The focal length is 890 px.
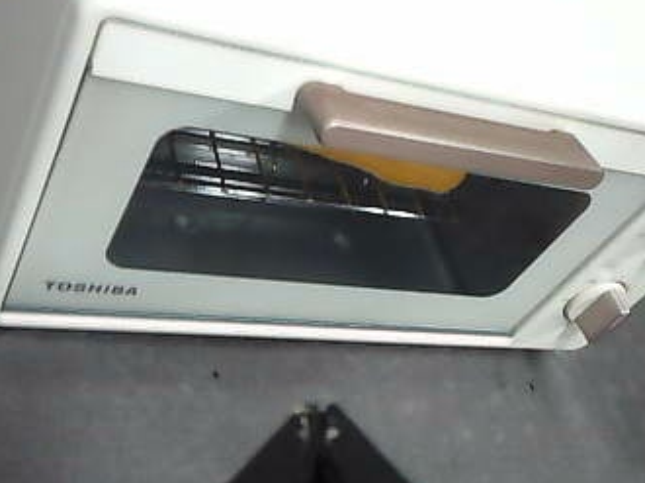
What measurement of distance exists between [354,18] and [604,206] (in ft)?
0.577

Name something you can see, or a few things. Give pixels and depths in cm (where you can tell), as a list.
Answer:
- beige handle (444, 137): 32.3 cm
- wire rack (235, 167)

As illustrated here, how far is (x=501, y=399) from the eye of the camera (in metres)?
0.536

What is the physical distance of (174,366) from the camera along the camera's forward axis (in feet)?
1.458

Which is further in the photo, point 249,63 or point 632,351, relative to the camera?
point 632,351

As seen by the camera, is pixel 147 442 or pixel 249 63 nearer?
pixel 249 63

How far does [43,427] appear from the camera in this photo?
39.1 cm

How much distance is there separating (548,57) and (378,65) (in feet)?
0.332

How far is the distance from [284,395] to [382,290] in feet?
0.254

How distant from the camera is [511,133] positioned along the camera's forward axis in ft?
1.153

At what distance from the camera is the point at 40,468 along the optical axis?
378 millimetres

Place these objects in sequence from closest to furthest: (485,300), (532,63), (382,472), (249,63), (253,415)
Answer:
(382,472)
(249,63)
(532,63)
(253,415)
(485,300)

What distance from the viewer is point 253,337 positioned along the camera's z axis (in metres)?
0.479

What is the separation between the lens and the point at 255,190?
50.9cm

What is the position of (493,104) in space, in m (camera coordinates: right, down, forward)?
(0.067, -0.054, 0.350)

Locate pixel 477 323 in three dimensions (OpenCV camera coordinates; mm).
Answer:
(88, 47, 502)

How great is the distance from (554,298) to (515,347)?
5.1 cm

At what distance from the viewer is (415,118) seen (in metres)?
0.327
